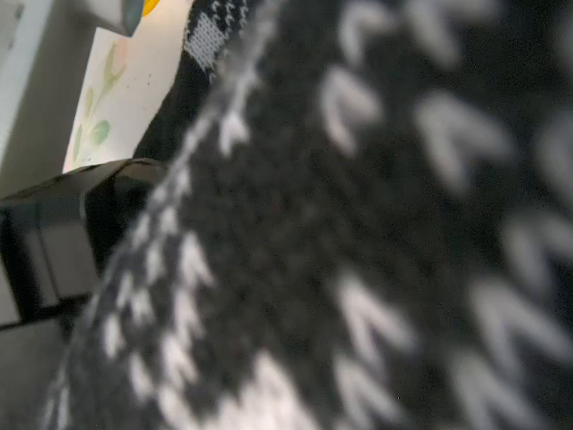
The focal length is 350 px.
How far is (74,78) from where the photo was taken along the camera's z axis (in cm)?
9.3

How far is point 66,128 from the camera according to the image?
9.9 centimetres

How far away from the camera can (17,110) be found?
0.075 m

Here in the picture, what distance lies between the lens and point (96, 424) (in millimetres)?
48

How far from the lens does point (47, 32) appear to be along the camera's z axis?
76 millimetres

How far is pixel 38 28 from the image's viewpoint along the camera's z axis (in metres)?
0.074

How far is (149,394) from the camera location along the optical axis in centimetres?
4.5
